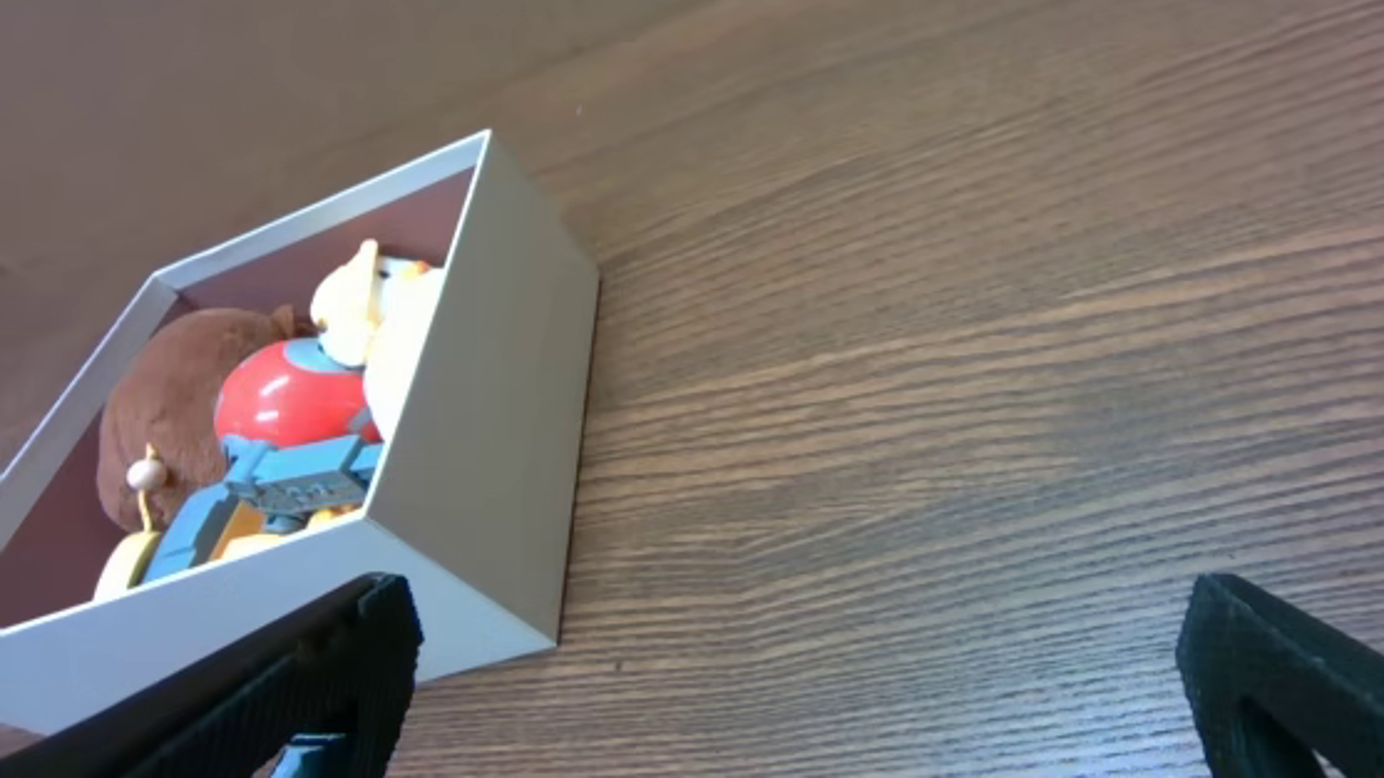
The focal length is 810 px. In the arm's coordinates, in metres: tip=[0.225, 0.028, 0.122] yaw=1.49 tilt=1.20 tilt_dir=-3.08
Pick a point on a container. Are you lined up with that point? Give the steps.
Container: pixel (498, 443)
Spot straight below the gripper: below the picture
Error right in the picture ≈ -0.140 m
Error up in the picture ≈ 0.116 m
Picture right, in the arm's axes = (cos(yaw), sin(yaw)) = (cos(1.49), sin(1.49)) = (0.081, 0.997)
Picture up, in the arm's axes = (-sin(yaw), cos(yaw)) = (-0.997, 0.081)
Move = error right · picture right + error up · picture up = -0.140 · (0.081, 0.997) + 0.116 · (-0.997, 0.081) = (-0.127, -0.130) m
Goal = tip + move = (0.225, 0.028) + (-0.127, -0.130) = (0.098, -0.102) m
Length of the move = √((-0.127)² + (-0.130)²) = 0.182 m
Lined up (within 0.02 m)? 0.182 ≥ 0.02, so no
